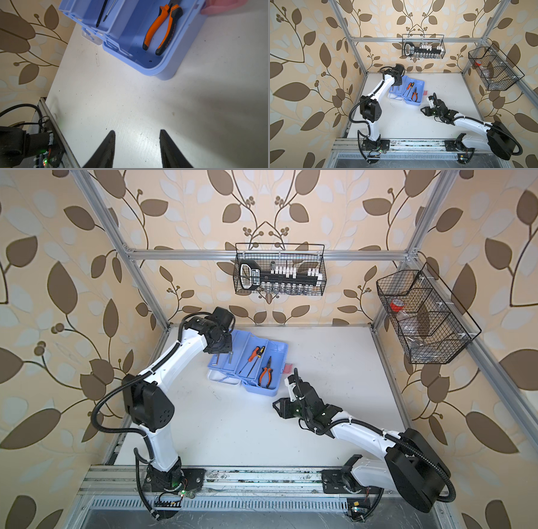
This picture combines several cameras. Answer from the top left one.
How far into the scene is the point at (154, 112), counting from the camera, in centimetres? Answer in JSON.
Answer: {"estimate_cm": 17.8}
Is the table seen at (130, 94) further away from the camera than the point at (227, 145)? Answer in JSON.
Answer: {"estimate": true}
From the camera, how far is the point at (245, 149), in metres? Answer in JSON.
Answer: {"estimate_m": 0.112}
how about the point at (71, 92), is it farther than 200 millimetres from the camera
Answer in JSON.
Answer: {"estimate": true}
